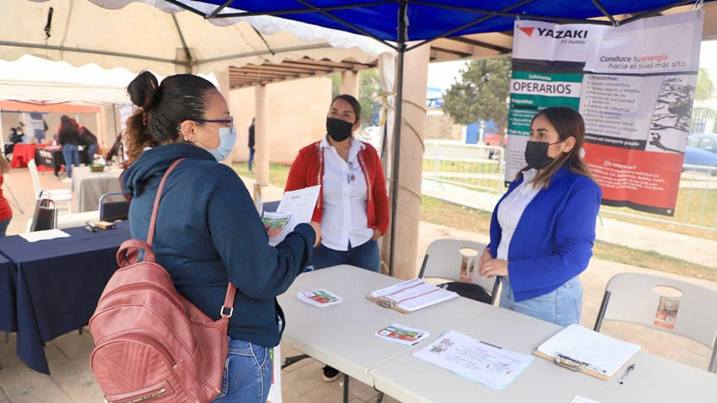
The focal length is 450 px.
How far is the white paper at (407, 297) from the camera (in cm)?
199.8
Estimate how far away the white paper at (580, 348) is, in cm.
151.5
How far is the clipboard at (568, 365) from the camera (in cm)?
139.2
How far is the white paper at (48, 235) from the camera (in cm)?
313.2
